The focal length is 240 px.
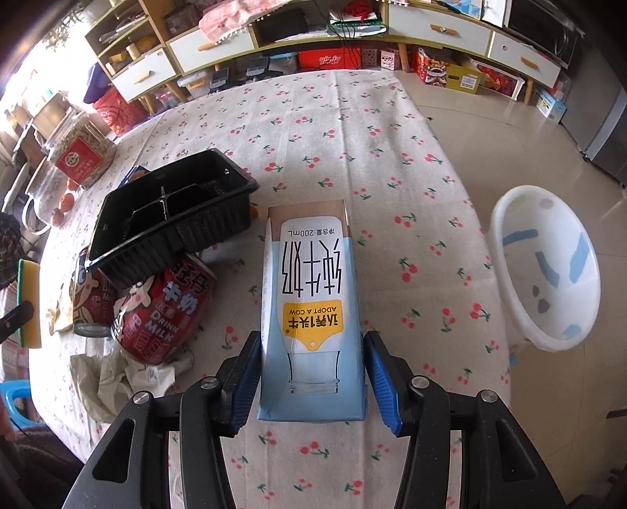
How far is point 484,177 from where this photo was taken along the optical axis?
1.777 ft

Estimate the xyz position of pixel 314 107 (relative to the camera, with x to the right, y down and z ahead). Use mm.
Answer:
(-1, -199, 235)

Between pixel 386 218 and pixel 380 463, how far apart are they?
0.179 m

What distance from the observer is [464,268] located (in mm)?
162

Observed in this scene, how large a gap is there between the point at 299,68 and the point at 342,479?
1.298 m

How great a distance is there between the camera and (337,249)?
0.118 metres

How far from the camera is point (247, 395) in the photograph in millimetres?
80

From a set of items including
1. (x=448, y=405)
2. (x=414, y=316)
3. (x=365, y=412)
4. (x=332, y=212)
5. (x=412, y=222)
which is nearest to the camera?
(x=448, y=405)

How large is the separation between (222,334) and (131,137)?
42.5cm

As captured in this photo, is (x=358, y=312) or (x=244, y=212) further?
(x=244, y=212)

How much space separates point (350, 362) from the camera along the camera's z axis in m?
0.097

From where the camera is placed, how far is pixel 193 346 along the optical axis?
0.544ft

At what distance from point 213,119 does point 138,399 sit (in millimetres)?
338

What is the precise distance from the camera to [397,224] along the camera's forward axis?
175 millimetres

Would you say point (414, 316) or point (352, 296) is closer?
point (352, 296)

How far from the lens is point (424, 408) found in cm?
6.0

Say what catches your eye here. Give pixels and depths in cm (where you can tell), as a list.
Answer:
- white basin [549, 266]
- black compartment tray [169, 215]
- pale blue milk carton [311, 297]: 10.9 cm

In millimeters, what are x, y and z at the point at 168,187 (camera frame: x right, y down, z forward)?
(-131, -79, 177)
